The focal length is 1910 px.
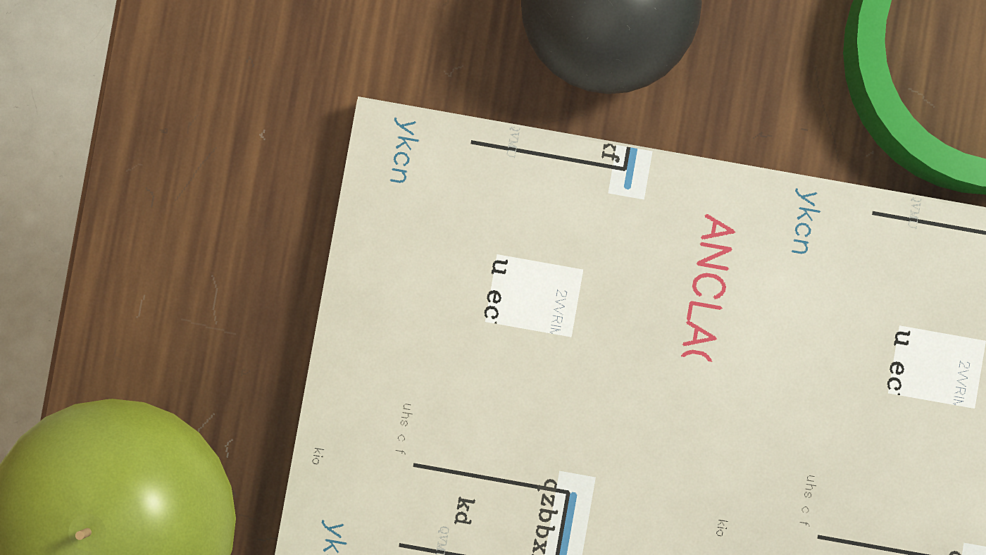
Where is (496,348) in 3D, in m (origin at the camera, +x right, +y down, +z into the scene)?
(0.001, 0.023, 0.610)

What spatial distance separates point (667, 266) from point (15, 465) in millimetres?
211

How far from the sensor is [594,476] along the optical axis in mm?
608

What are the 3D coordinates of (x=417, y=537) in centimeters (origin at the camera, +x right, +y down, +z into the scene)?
(-2.4, 8.2, 60.7)

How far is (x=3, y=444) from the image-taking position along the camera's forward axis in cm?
129.1

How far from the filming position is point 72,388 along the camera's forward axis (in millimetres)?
625

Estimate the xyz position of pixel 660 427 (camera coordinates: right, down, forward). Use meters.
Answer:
(0.054, 0.048, 0.609)

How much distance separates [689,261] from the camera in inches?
24.06

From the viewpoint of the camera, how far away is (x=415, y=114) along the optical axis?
613 mm

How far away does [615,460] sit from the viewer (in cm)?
60.9

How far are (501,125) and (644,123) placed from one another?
50mm

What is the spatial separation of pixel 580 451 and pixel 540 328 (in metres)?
0.041

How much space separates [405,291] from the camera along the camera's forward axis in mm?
611

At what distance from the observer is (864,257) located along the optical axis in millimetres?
611

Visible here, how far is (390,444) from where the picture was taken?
60.9 cm

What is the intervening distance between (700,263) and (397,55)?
12.1 cm

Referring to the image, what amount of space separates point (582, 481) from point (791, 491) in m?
0.066

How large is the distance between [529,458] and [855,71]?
0.162 m
